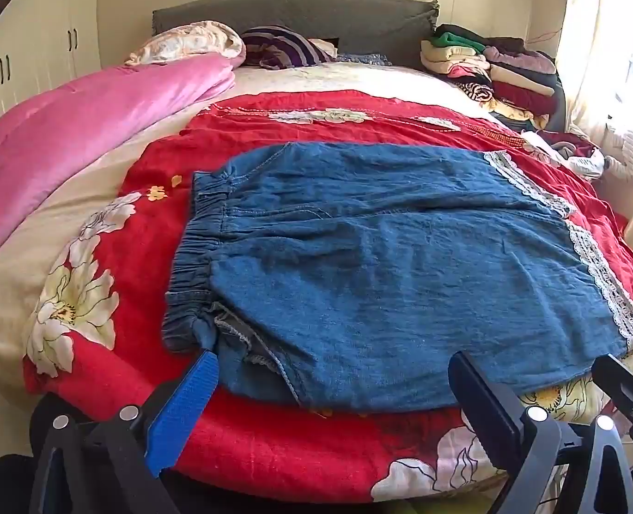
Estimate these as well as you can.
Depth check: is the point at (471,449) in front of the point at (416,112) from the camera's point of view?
Yes
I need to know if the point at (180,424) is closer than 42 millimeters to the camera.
No
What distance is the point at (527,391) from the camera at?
Roughly 150 millimeters.
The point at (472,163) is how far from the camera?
The camera is 380 millimeters from the point at (472,163).
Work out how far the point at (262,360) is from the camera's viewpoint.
Maybe 165 millimeters.
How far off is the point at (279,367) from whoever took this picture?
Looks like 159 millimeters.
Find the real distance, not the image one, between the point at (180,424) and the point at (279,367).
I'd say 92 millimeters.
